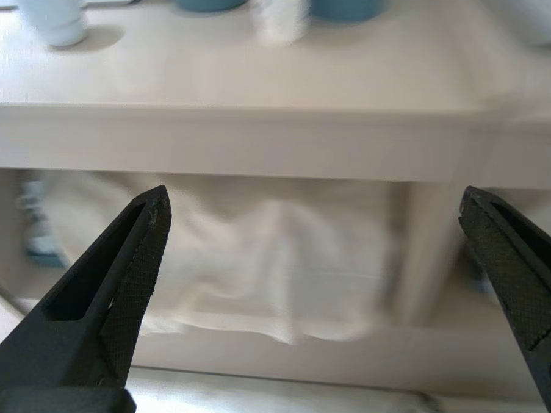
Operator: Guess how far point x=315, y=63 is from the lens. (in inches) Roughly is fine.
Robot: 19
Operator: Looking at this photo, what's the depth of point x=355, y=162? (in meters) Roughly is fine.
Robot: 0.46
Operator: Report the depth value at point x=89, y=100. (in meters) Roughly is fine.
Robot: 0.45
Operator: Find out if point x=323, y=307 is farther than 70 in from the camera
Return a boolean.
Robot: false
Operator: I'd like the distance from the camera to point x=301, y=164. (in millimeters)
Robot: 474
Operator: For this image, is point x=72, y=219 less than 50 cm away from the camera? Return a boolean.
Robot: false
